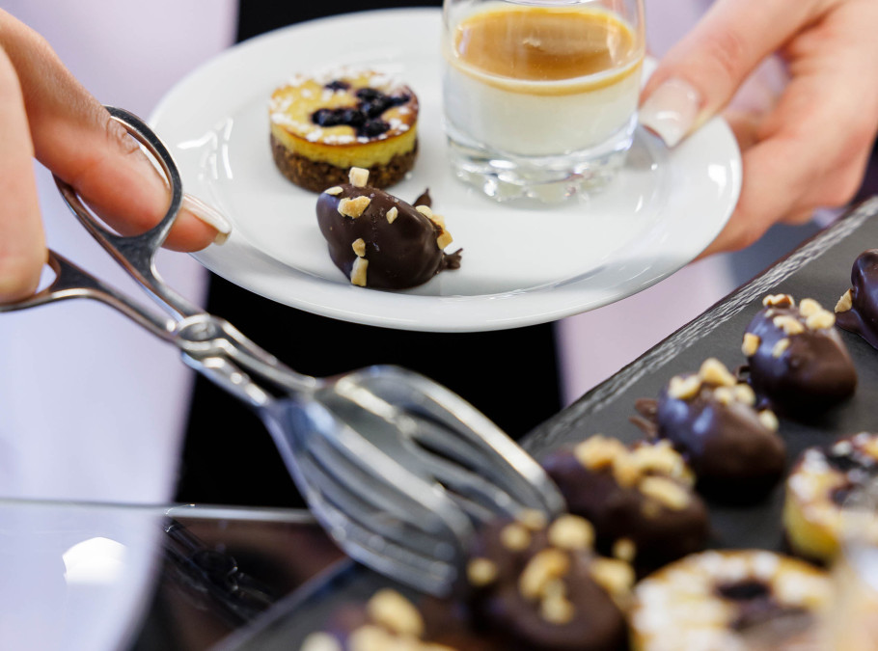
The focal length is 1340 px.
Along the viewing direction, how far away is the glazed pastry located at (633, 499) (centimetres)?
33.1 centimetres

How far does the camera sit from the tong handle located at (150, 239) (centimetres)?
41.2 centimetres

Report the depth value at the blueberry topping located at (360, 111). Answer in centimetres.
50.9 centimetres

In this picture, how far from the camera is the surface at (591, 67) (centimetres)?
47.6 centimetres

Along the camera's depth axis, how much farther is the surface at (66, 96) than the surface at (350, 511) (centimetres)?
9.2 centimetres

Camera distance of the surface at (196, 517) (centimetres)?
37.7 centimetres

